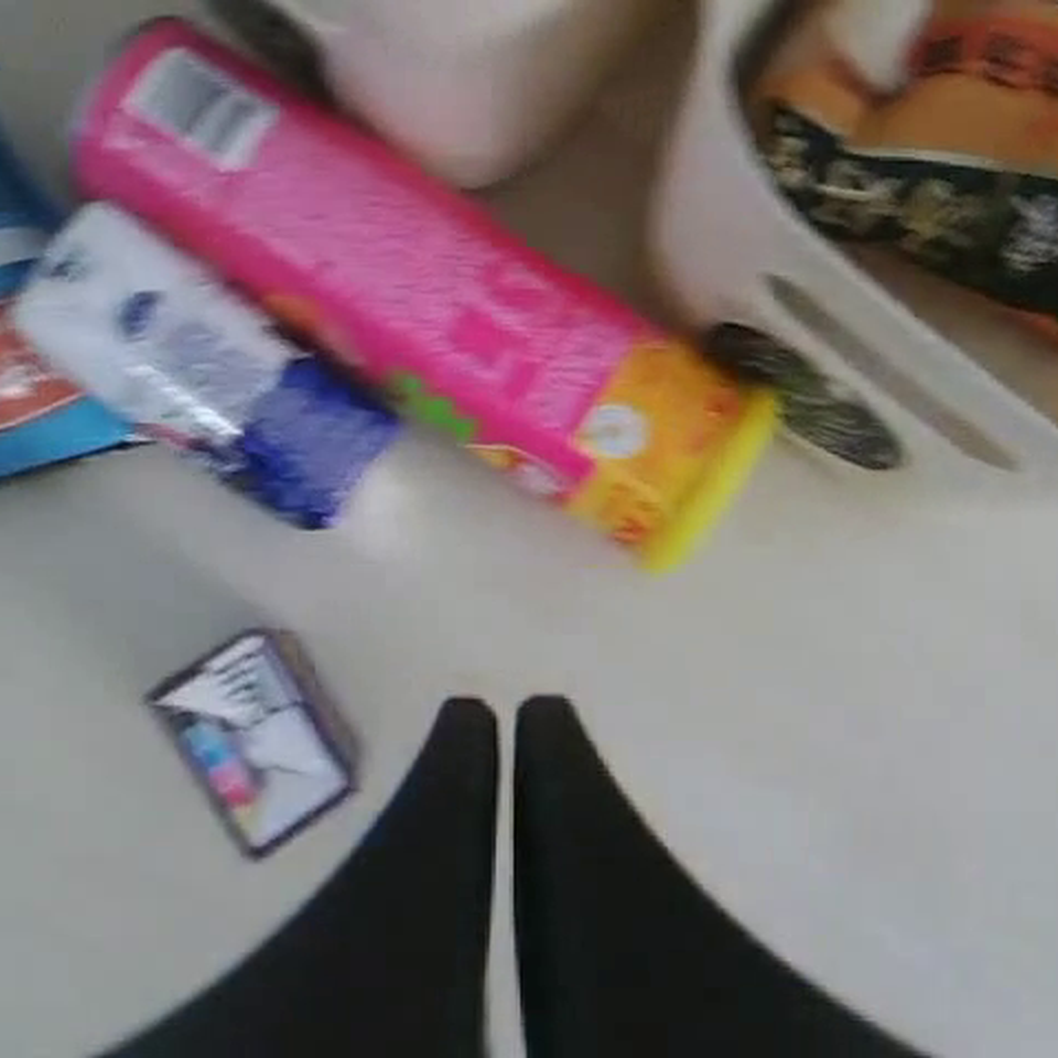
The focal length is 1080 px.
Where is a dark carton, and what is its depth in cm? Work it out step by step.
Pixel: (256, 739)
Edge pixels: (207, 653), (315, 819)
Apparent span = sqrt((315 - 207)^2 + (819 - 653)^2) = 198 px
True span: about 4.8 cm
Depth = focal length * true span / apparent span = 1080 * 4.8 / 198 = 26.2 cm
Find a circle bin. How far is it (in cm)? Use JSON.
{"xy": [715, 232], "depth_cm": 28.4}
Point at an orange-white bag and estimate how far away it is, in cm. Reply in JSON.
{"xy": [990, 133], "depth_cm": 30.2}
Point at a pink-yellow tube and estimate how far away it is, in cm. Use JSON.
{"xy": [419, 289], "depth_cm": 31.0}
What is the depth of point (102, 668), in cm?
34.9
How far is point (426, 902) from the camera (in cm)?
7.7
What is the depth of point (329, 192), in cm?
31.2
